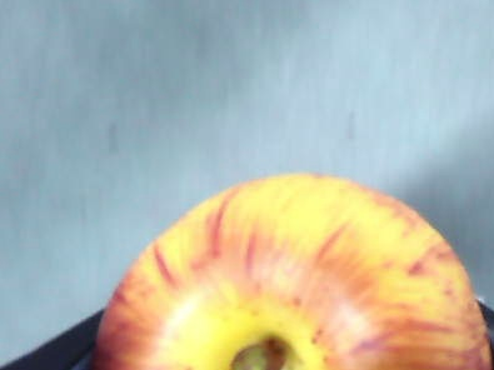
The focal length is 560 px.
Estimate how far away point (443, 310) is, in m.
0.087
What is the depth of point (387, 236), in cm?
9.1
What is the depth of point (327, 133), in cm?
29.7
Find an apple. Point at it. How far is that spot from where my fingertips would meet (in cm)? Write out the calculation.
Where the fingertips would meet: pixel (308, 305), depth ≈ 13.4 cm
Apple: pixel (300, 316), depth ≈ 8.5 cm
Ahead = object depth − fingertip depth = 8.5 − 13.4 = -4.9 cm
Right of the fingertips ≈ -0.1 cm
Down from the fingertips ≈ -0.8 cm
Straight-line distance = √(ahead² + right² + down²) = √((-4.9)² + (-0.1)² + (-0.8)²) = 5.0 cm
